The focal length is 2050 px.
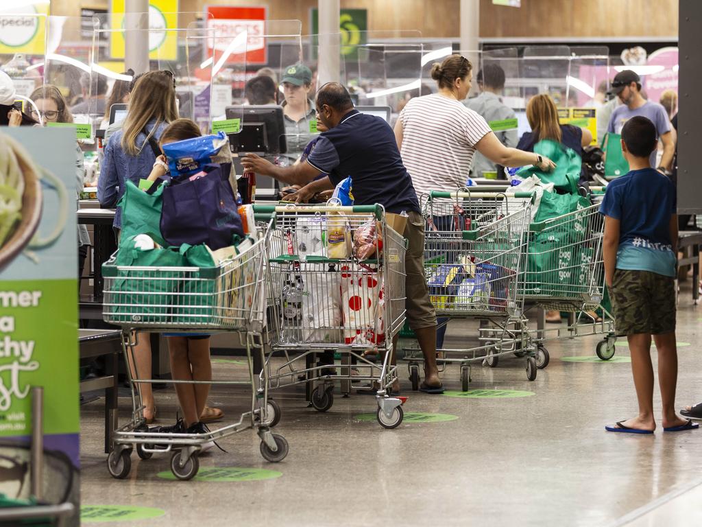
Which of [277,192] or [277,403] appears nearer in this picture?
[277,403]

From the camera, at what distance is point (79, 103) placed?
15.0 m

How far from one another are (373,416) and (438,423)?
53cm

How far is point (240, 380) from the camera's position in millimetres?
11901

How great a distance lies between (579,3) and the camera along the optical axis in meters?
37.3

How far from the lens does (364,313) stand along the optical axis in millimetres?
9430

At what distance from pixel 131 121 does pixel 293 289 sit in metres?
1.09

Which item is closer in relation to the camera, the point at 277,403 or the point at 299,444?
the point at 299,444

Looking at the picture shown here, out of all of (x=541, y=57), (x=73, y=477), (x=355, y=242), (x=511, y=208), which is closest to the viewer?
(x=73, y=477)

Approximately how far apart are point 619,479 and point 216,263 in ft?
5.52

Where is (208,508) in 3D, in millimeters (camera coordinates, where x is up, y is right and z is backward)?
(-823, -479, -6893)

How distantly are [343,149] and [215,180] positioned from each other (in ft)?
8.35

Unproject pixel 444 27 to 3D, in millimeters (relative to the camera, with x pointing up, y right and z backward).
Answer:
(4368, 1731, -37857)

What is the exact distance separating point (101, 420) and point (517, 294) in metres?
2.97

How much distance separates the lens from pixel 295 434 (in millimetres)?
9210

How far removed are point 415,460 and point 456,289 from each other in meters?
3.28

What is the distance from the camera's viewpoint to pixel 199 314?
24.3 ft

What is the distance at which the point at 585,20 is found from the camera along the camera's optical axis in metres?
37.2

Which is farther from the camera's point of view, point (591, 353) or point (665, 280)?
point (591, 353)

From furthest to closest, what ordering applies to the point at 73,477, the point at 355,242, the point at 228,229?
the point at 355,242
the point at 228,229
the point at 73,477

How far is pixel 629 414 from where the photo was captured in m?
9.95

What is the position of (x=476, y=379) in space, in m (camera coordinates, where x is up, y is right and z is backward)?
(-0.69, 0.75, -12.17)

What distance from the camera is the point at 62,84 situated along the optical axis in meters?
15.1
